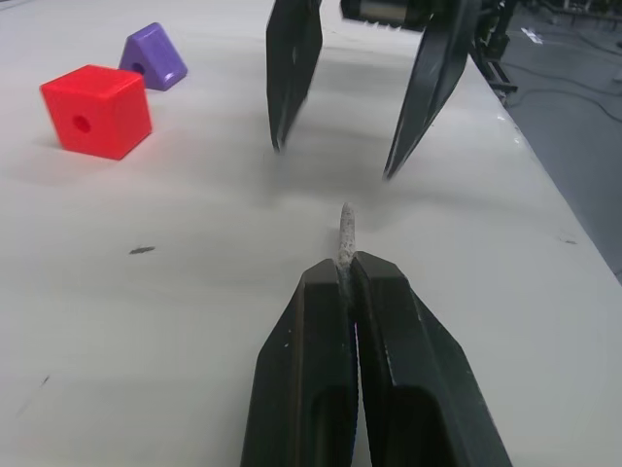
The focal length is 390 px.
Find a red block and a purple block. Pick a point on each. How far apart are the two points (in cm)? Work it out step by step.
Red block: pixel (95, 104), depth ≈ 15.0 cm
Purple block: pixel (150, 53), depth ≈ 21.2 cm
Gap across the image ≈ 4.9 cm
Depth gap = 21.2 - 15.0 = 6.2 cm
Distance = sqrt(gap across the image^2 + depth gap^2) = sqrt(4.9^2 + 6.2^2) = 7.9 cm
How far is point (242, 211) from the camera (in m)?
0.147
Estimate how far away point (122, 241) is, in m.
0.131
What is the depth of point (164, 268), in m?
0.123
